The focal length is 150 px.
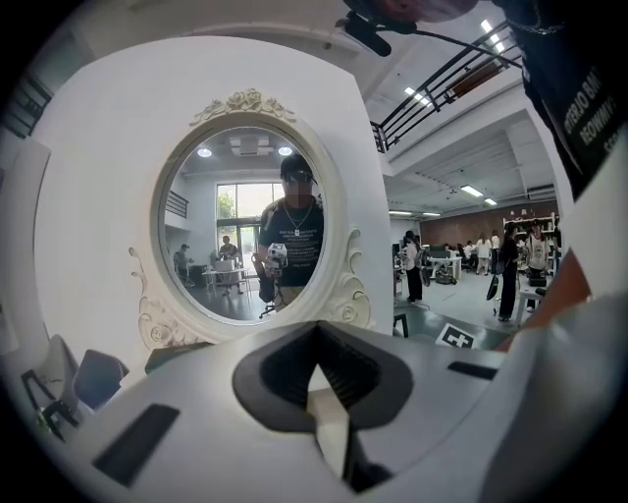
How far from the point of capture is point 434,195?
3.493m

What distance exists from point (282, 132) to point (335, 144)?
17.1 centimetres

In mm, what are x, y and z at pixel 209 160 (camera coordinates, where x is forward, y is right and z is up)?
(327, -297, 257)

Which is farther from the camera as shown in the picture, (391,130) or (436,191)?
(436,191)

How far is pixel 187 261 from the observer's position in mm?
319

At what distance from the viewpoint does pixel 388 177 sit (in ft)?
8.206

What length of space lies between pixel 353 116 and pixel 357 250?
53.3 cm

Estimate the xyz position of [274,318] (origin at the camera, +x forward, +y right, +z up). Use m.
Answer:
(0.374, -0.110, -0.182)

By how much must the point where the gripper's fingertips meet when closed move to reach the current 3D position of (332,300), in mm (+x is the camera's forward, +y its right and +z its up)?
(280, 39, -78)

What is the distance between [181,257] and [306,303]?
1.166 feet

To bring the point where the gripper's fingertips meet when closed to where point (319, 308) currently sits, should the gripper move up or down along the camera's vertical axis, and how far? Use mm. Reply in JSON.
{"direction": "down", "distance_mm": 97}

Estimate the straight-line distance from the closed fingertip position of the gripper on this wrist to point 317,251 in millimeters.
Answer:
285

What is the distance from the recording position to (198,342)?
11.48 inches

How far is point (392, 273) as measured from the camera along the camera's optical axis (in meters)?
0.496

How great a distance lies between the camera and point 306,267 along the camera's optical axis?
1.279 ft

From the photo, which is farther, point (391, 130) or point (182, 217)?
point (391, 130)

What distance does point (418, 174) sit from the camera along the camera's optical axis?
2.556 metres

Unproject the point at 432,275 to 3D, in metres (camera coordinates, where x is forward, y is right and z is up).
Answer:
(4.400, 4.133, -0.844)

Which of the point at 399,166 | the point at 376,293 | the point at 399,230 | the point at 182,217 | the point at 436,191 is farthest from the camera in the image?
the point at 399,230

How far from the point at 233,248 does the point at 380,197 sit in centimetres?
49.4

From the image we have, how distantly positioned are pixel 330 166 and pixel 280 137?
175 millimetres

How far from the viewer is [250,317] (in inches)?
14.33

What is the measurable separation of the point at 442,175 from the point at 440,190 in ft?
2.976

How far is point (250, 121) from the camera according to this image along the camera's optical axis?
0.328 meters

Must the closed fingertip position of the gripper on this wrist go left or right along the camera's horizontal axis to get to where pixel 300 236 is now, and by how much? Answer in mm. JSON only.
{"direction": "left", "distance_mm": 45}

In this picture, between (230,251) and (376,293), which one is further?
(376,293)

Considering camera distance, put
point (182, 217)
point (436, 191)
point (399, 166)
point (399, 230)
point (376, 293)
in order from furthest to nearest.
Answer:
point (399, 230) > point (436, 191) > point (399, 166) > point (376, 293) > point (182, 217)
